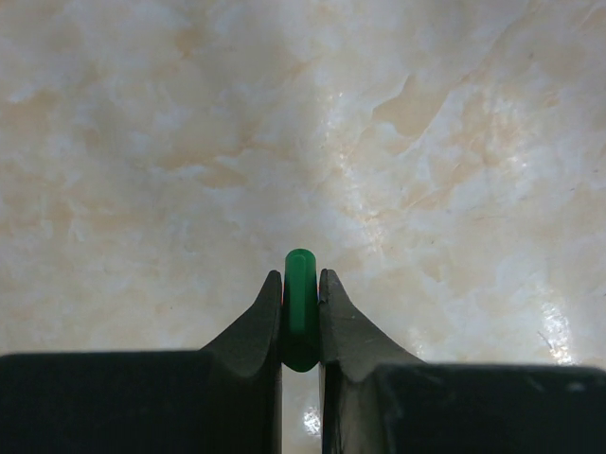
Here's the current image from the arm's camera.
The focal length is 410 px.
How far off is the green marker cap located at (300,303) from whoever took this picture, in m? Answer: Looks like 0.126 m.
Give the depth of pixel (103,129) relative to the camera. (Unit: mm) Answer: Maybe 224 mm.
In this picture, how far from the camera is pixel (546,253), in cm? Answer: Close to 25.7 cm.
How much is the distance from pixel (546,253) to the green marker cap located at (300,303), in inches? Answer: approx 8.0 in
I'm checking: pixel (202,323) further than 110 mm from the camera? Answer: yep
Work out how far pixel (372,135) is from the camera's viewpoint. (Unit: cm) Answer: That's 22.9 cm.
